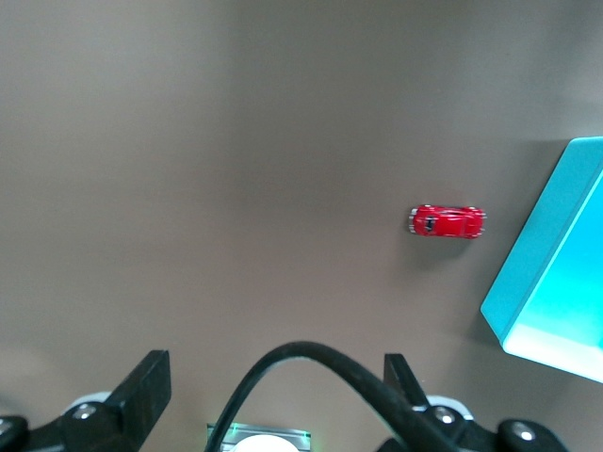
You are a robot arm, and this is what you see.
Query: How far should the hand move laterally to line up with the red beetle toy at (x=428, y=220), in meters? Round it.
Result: Right by 0.19 m
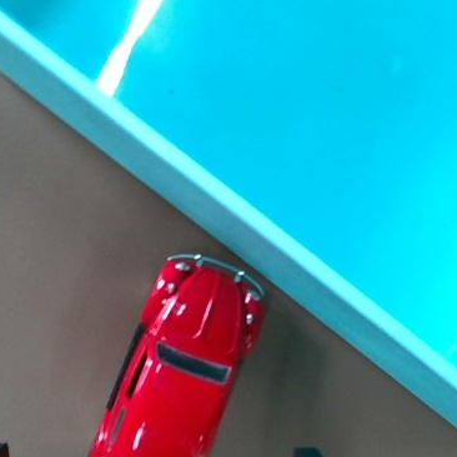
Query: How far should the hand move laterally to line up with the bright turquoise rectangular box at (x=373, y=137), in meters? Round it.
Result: Right by 0.10 m
